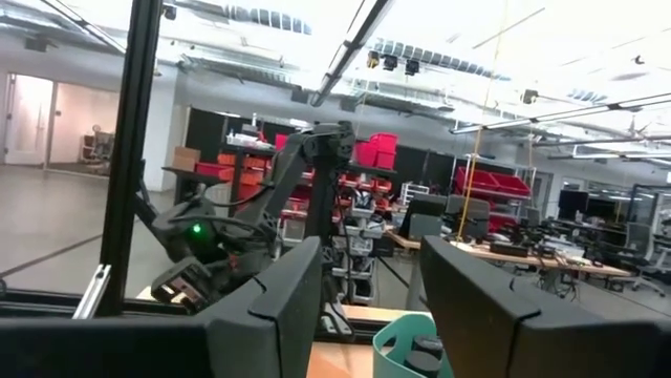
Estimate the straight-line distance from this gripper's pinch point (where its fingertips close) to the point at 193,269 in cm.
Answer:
31.7

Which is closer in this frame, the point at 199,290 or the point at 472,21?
the point at 199,290

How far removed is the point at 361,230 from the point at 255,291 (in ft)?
7.194

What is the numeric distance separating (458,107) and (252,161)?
3.392 metres

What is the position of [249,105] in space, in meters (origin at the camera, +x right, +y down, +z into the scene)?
(-1.175, -1.125, 4.481)

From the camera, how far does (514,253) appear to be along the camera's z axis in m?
2.483

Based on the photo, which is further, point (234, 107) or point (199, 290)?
point (234, 107)

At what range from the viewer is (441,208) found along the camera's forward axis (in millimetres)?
2341

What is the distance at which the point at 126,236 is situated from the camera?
57.7 centimetres

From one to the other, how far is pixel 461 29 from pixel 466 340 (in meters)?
4.015

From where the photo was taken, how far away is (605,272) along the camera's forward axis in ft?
8.379

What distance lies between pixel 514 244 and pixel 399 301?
104.2 cm

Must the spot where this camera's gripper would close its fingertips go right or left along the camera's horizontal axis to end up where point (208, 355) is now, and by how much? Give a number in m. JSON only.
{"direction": "left", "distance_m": 0.024}

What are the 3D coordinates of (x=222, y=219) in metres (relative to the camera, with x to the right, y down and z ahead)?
(-0.163, 0.042, 0.479)

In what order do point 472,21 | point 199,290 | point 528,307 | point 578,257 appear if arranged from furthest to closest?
point 472,21 > point 578,257 > point 199,290 > point 528,307

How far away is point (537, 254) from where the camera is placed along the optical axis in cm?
253.2

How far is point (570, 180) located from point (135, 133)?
550.7 cm

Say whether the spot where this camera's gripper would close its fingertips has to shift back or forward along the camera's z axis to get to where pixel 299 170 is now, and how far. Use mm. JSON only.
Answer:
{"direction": "forward", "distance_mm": 470}

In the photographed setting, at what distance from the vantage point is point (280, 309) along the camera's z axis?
0.200 feet

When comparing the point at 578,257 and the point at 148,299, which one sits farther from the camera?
the point at 578,257

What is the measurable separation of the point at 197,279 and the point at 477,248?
8.028ft

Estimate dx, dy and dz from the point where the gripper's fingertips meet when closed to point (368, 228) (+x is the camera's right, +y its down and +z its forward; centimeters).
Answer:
(19.6, 23.3, 214.2)

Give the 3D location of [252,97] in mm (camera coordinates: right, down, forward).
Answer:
(-1136, -1240, 4492)

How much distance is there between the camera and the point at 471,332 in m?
0.074

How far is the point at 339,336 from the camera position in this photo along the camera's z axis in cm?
65.7

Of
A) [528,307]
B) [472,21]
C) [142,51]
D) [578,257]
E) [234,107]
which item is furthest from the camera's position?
[234,107]

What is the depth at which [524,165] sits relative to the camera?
4.828 m
